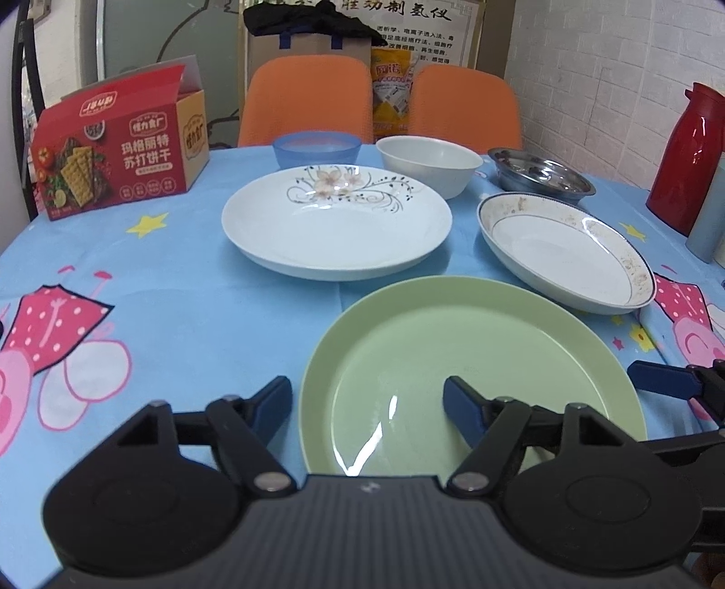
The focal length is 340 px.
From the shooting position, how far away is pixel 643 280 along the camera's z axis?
0.757 ft

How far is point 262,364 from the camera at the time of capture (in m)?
0.171

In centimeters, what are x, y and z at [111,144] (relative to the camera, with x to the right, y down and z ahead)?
(-29.4, -17.5, 26.0)

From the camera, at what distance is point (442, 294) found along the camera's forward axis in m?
0.208

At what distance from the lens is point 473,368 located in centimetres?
17.9

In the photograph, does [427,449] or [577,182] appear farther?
[577,182]

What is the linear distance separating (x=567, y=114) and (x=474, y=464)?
44.72 inches

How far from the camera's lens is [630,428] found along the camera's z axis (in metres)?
0.135

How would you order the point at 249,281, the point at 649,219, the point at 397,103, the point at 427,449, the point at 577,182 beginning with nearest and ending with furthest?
the point at 427,449 < the point at 249,281 < the point at 577,182 < the point at 649,219 < the point at 397,103

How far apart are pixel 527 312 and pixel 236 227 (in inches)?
8.47

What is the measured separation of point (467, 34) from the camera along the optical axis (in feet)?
3.334

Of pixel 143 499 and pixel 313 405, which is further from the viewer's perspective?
pixel 313 405

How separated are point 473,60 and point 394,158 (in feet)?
4.089

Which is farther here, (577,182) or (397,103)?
(397,103)

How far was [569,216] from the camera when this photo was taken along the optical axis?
12.14 inches

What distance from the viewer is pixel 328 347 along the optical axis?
16.3 centimetres

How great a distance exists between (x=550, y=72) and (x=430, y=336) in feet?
3.862

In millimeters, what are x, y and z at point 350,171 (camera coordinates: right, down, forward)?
(-24, -130, 321)

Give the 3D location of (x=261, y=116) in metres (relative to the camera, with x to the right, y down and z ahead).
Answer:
(-0.303, -0.496, 0.773)

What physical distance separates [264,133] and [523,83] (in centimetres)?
98.2

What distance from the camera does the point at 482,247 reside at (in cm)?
28.0

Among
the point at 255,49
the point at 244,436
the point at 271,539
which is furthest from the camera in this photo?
the point at 255,49

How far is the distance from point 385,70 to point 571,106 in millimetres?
677
